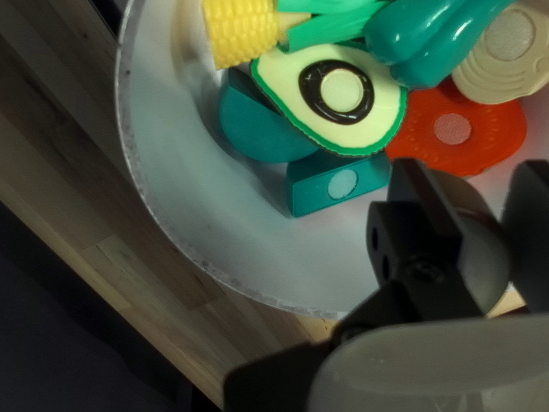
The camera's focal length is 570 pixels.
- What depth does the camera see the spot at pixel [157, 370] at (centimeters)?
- approximately 60.5 cm
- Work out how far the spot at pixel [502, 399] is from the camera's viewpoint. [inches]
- approximately 2.7 in
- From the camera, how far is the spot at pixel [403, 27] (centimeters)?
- approximately 19.8 cm
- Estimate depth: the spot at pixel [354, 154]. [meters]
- approximately 0.237 m
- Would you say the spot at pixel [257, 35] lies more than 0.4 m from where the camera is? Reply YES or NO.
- NO
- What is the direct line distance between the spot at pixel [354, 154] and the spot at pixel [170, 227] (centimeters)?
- approximately 8.6 cm
